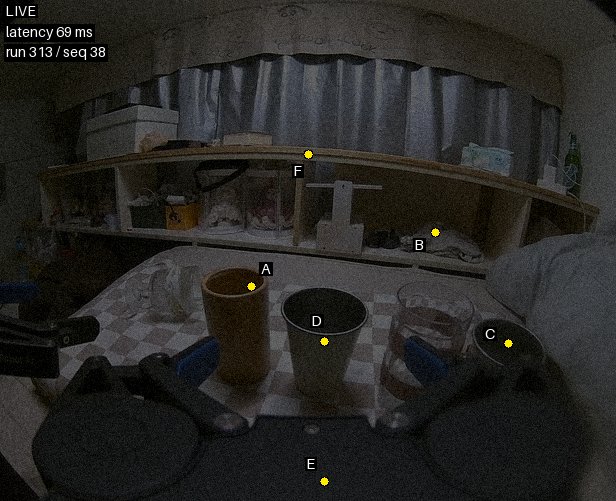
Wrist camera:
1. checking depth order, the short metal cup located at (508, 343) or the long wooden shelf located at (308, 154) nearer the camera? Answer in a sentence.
Checking the short metal cup located at (508, 343) against the long wooden shelf located at (308, 154), the one with less depth is the short metal cup.
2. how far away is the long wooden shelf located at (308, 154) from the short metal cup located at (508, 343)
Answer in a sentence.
The 3D distance between the short metal cup located at (508, 343) and the long wooden shelf located at (308, 154) comes to 25.8 inches.
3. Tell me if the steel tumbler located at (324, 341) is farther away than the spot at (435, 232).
no
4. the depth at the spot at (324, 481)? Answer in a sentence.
The range from the camera to the spot at (324, 481) is 1.5 inches.
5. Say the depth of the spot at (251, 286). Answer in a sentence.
The spot at (251, 286) appears at a camera distance of 12.5 inches.
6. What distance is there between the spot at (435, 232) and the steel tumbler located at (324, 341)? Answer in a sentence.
The segment joining the spot at (435, 232) and the steel tumbler located at (324, 341) has a length of 29.1 inches.
